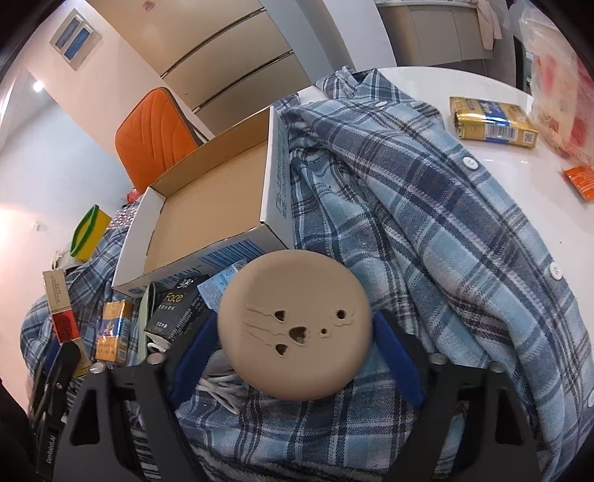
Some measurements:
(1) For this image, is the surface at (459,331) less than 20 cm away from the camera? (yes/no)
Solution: yes
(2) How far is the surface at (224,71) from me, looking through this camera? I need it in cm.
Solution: 70.0
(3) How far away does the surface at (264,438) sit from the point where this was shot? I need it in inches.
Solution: 4.2
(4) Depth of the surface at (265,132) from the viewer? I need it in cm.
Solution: 25.8
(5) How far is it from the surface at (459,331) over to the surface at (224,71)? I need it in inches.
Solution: 42.1
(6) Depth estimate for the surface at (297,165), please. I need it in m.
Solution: 0.205
